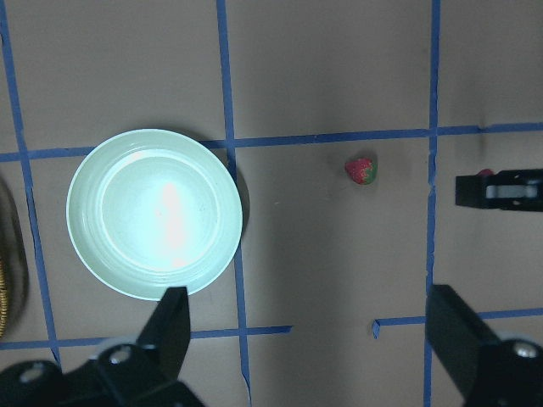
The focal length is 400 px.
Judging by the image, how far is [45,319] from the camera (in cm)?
49.0

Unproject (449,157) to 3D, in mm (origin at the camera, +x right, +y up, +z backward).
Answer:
(203, 52, -470)

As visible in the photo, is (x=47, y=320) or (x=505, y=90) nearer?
(x=505, y=90)

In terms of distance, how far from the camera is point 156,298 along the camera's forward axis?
467 mm

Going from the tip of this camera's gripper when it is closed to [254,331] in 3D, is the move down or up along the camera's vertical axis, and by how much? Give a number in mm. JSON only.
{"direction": "down", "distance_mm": 126}

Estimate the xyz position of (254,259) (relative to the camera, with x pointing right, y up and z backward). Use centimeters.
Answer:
(-2.8, -7.1, -48.5)

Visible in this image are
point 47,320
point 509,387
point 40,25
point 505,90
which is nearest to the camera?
point 509,387

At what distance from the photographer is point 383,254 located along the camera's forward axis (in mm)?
490

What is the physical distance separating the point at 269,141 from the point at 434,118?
194 mm

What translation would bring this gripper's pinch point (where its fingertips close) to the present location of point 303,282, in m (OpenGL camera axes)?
(0.020, -0.062, -0.334)

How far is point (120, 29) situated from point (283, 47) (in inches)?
7.01

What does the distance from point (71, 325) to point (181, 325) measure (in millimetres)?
438

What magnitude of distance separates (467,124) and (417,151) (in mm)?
67

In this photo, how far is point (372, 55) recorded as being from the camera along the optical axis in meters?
0.445

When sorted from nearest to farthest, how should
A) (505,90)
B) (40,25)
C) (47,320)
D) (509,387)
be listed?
(509,387), (40,25), (505,90), (47,320)

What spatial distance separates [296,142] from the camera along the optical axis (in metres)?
0.460

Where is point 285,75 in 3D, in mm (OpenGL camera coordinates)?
(8, 141, -446)

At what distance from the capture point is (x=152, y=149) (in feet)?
1.464

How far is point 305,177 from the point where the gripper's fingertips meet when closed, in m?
0.317

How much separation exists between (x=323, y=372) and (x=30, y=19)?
0.540 meters

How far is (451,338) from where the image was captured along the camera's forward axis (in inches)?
4.93

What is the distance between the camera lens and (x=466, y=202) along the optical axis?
32.9 cm

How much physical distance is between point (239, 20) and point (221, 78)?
0.212ft

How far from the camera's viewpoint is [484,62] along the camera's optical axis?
451 mm

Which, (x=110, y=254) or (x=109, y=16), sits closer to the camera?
(x=109, y=16)

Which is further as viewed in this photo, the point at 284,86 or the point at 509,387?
the point at 284,86

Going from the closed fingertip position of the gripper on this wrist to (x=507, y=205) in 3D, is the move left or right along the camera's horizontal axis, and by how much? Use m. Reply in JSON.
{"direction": "right", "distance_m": 0.165}
